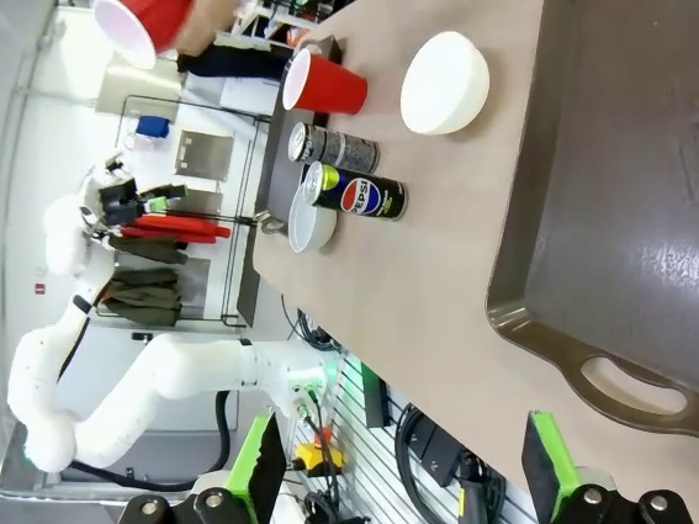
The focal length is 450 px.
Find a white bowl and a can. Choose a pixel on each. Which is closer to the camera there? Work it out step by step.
White bowl: at (446, 79), depth ~ 39.8 cm
Can: at (361, 194), depth ~ 49.3 cm
Compare the depths: 39.8 < 49.3
Closer to the camera: white bowl
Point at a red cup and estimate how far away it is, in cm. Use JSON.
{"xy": [318, 85], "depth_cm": 59.0}
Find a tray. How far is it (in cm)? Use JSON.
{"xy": [641, 260], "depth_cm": 27.7}
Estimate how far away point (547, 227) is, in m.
0.35
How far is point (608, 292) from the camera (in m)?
0.30
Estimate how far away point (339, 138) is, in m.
0.56
